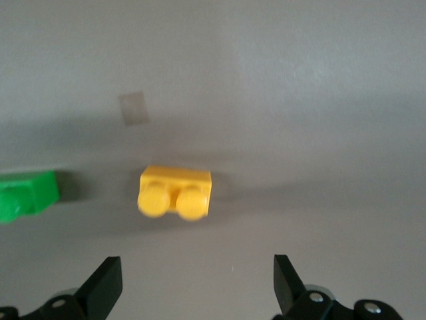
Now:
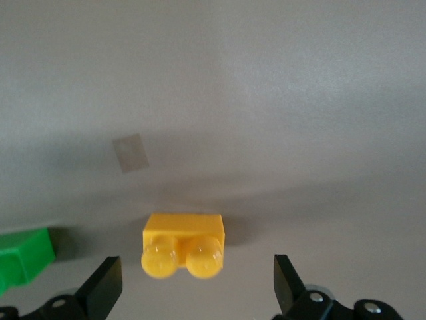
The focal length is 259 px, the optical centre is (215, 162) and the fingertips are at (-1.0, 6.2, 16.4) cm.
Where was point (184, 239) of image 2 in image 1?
[176, 185]
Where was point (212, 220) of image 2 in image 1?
[202, 173]
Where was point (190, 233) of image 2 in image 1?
[181, 181]
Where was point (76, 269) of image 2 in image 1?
[77, 211]
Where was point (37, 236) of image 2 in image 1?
[46, 175]
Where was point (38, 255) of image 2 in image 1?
[46, 192]
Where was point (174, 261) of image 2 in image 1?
[165, 202]
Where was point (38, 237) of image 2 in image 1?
[47, 176]
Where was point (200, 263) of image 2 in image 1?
[188, 205]
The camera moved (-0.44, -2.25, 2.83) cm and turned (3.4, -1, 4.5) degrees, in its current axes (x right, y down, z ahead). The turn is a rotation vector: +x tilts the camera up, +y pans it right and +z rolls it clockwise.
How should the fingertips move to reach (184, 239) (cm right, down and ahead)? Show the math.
In image 1: (176, 185)
Lens distortion: small
With the camera's turn undone = (176, 185) rotated by (-3.4, 1, -4.5) degrees = (183, 203)
Parallax in y = 203 - 239 = -36 px
Pixels from centre = 203 - 162 = 41 px
Depth = (focal length × move down - pixels from centre × move ahead) / parallax = (259 × (-2.25) - 41 × 2.83) / (-36) = (-582.75 - 116.03) / (-36) = -698.78 / (-36) = 19.4 cm
Right of the camera = (x - centre x) × depth / focal length = (184 - 215) × 19.4 / 259 = -2.3 cm
Down from the camera = (y - centre y) × depth / focal length = (239 - 162) × 19.4 / 259 = 5.8 cm
From the fingertips = (right, down, depth) - fingertips = (-2.3, 5.8, 19.4) - (-1.0, 6.2, 16.4) = (-1.3, -0.4, 3.0) cm
Between the fingers? no
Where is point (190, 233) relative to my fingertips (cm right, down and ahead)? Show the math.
In image 1: (181, 181)
Lens distortion: small
With the camera's turn undone = (181, 181) rotated by (-3.4, 1, -4.5) degrees = (188, 199)
Parallax in y = 199 - 233 = -34 px
Pixels from centre = 199 - 162 = 37 px
Depth = (focal length × move down - pixels from centre × move ahead) / parallax = (259 × (-2.25) - 37 × 2.83) / (-34) = (-582.75 - 104.71) / (-34) = -687.46 / (-34) = 20.2 cm
Right of the camera = (x - centre x) × depth / focal length = (190 - 215) × 20.2 / 259 = -1.9 cm
Down from the camera = (y - centre y) × depth / focal length = (233 - 162) × 20.2 / 259 = 5.5 cm
From the fingertips = (right, down, depth) - fingertips = (-1.9, 5.5, 20.2) - (-1.0, 6.2, 16.4) = (-0.9, -0.7, 3.8) cm
Between the fingers? no
